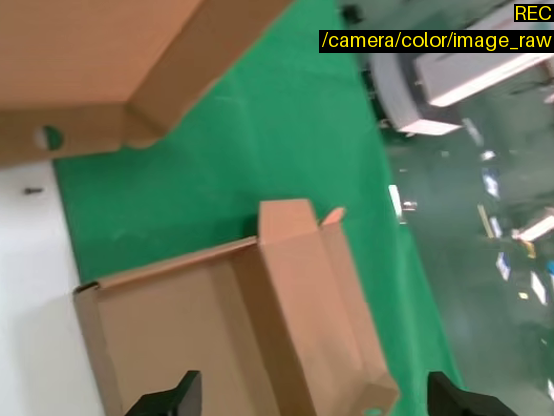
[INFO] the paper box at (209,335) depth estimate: 0.42 m.
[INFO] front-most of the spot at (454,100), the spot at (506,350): The spot at (454,100).
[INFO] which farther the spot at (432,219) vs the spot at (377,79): The spot at (432,219).
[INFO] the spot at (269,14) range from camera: 0.32 m.
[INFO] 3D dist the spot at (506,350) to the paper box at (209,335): 2.92 m.
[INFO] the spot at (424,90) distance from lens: 2.28 m.
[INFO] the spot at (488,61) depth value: 2.04 m.
